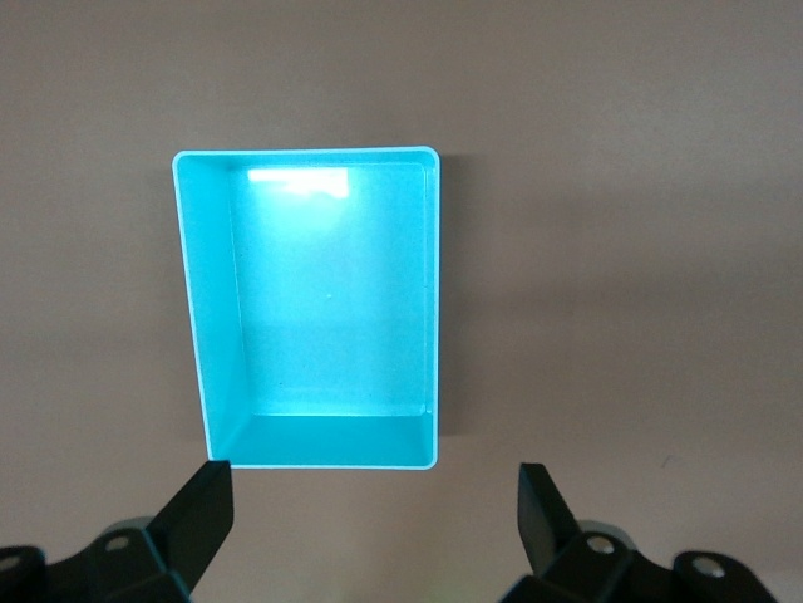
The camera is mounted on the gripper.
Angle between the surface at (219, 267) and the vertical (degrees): 4°
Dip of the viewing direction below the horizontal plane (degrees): 76°
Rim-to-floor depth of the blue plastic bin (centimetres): 9.9 cm
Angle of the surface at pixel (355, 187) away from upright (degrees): 89°
